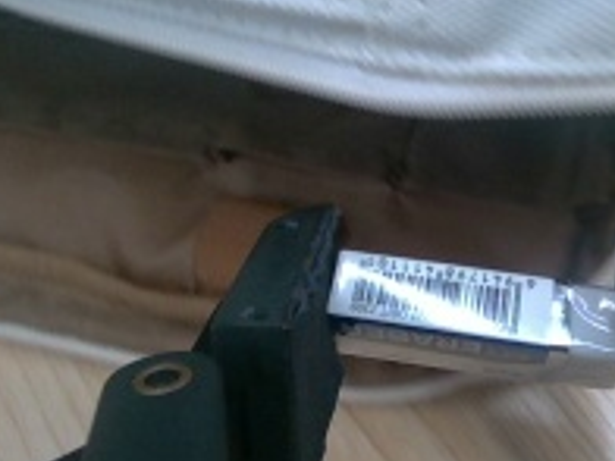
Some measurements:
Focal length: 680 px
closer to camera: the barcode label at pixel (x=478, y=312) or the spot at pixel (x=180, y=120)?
barcode label at pixel (x=478, y=312)
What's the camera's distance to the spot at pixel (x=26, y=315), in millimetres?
162
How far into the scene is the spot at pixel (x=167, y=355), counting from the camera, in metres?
0.076
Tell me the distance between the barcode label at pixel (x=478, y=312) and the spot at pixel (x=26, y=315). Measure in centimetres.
11.7
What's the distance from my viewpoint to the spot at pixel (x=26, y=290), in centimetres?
16.4
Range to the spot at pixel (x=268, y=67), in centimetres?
8.5
